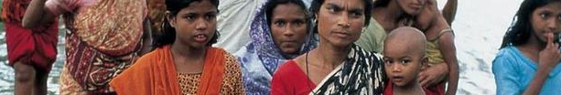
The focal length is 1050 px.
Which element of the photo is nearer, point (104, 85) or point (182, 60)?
point (182, 60)

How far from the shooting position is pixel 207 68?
3347mm

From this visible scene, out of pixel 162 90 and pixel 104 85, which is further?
pixel 104 85

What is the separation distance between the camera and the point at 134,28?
4.05m

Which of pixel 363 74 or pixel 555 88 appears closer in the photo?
pixel 363 74

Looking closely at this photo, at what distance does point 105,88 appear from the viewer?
4093 millimetres

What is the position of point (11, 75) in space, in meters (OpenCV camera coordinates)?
(-1.91, 0.20, 7.38)

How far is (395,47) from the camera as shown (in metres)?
3.15

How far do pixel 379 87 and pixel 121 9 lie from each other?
126 cm

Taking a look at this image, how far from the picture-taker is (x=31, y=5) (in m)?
4.02

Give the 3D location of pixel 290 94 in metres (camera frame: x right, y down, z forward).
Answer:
(0.03, 0.14, 3.11)

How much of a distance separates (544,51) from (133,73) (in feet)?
4.55

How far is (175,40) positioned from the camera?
3.41 meters

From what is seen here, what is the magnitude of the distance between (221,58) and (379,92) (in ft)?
1.78

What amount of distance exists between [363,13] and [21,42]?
234 cm

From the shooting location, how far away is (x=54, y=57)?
17.1 ft

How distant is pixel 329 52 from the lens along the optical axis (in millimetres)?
3177

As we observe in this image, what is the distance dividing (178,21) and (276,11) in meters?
0.37

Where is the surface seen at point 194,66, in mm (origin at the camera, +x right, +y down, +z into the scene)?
(-277, 61, 3379)

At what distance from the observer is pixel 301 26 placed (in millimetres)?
3561

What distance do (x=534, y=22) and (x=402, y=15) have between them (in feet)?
1.51
